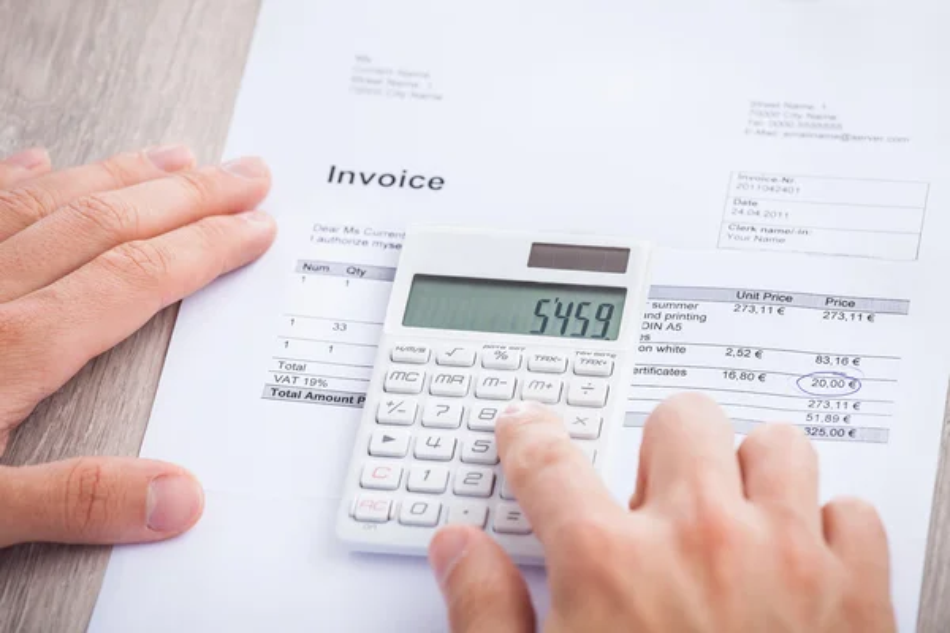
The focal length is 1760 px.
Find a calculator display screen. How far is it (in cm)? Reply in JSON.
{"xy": [515, 307], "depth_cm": 48.6}
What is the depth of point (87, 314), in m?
0.495
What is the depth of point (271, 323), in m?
0.507
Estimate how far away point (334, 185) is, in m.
0.529
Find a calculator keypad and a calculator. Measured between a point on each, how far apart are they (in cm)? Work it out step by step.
Calculator keypad: at (463, 429), depth ≈ 47.0 cm
Calculator: at (480, 369), depth ≈ 47.7 cm
Offset in the image plane ≈ 1.6 cm
Depth offset = 47.7 - 47.0 = 0.7 cm
Straight-line distance = √(offset in the image plane² + depth offset²) = √(1.6² + 0.7²) = 1.7 cm
